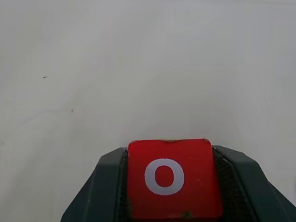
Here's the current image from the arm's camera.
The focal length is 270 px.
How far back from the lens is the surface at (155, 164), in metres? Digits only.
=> 0.087
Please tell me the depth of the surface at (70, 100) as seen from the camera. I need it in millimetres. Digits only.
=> 147
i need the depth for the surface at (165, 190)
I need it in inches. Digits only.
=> 3.2
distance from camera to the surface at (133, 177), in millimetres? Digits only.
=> 85
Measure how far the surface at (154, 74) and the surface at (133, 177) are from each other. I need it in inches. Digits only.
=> 3.5
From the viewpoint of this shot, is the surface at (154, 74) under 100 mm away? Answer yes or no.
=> No.
